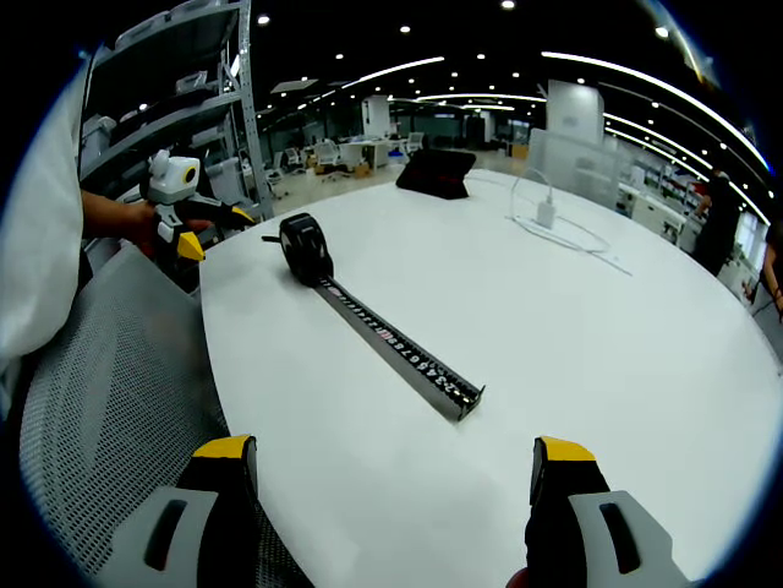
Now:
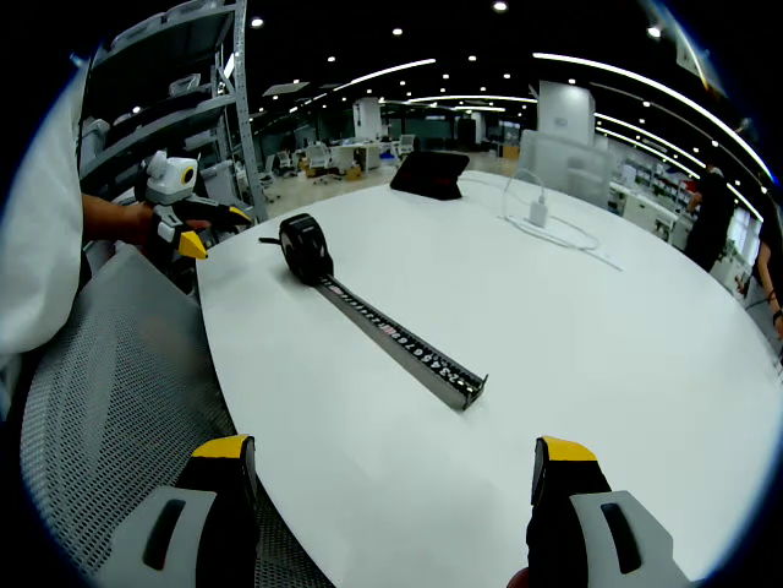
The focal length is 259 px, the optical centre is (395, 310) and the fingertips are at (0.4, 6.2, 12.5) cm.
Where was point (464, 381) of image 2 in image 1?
[460, 391]
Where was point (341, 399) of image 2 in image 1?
[336, 405]
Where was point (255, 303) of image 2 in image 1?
[255, 303]
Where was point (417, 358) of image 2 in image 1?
[413, 365]
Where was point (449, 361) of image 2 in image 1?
[446, 370]
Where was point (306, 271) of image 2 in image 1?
[305, 271]
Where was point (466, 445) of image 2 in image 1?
[464, 453]
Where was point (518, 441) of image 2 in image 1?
[517, 447]
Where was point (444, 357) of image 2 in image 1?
[441, 364]
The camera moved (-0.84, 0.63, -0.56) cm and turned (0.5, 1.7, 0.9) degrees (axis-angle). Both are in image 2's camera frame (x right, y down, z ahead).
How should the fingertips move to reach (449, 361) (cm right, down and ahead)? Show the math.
Match in image 1: (446, 370)
Lens distortion: small
Corrected for the turn = (446, 370) rotated by (-0.5, -1.7, -0.9) degrees = (439, 371)
Shift in x = 439 − 449 = -10 px
Pixels from centre = 439 − 395 = 44 px
Depth = (focal length × move right − pixels from centre × move ahead) / shift = (259 × (-0.84) − 44 × (-0.56)) / (-10) = (-217.56 − (-24.64)) / (-10) = -192.92 / (-10) = 19.3 cm
Right of the camera ≈ 4.2 cm
Down from the camera ≈ 3.9 cm
Offset = (right, down, depth) − fingertips = (4.2, 3.9, 19.3) − (0.4, 6.2, 12.5) = (3.8, -2.3, 6.8) cm
Between the fingers? no
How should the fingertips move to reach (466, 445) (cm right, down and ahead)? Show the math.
Match in image 1: (464, 453)
Lens distortion: too large to triangulate
Depth ≈ 15.5 cm
Right of the camera ≈ 4.9 cm
Down from the camera ≈ 9.2 cm
Offset = (right, down, depth) − fingertips = (4.9, 9.2, 15.5) − (0.4, 6.2, 12.5) = (4.5, 3.0, 3.0) cm
Between the fingers? no
